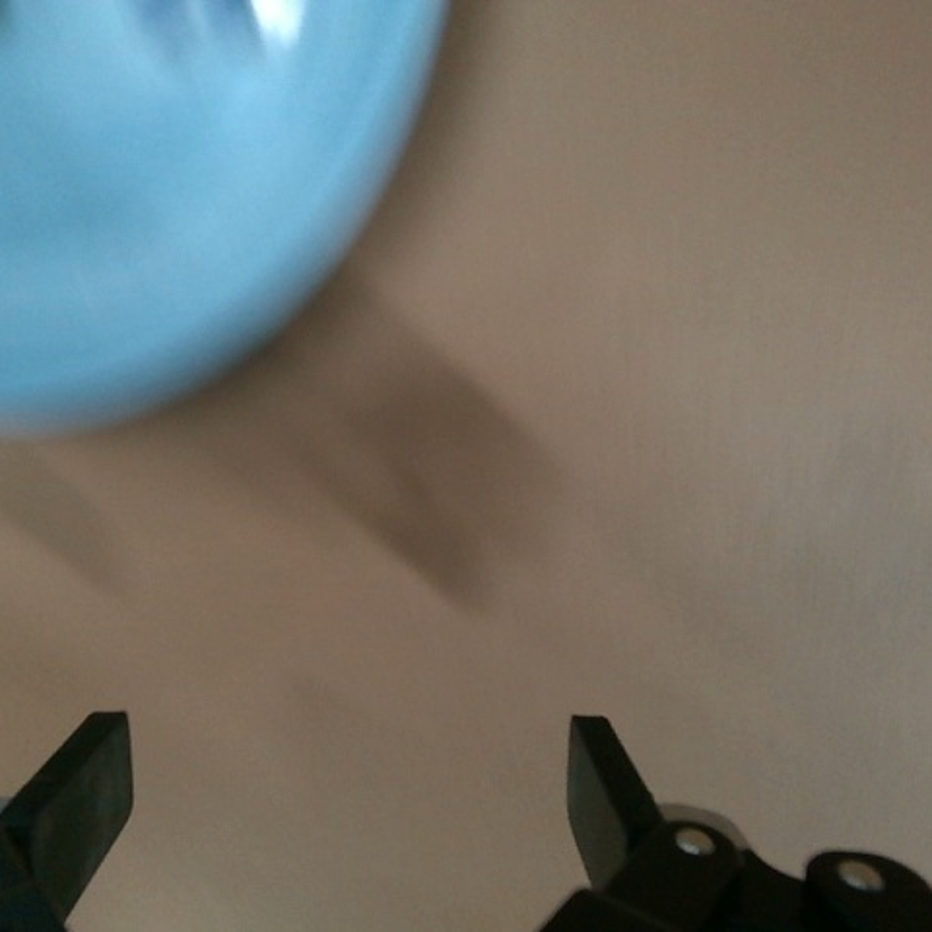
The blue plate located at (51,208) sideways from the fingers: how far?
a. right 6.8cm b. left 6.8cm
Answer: b. left 6.8cm
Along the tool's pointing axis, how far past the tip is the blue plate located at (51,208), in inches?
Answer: 0.7in
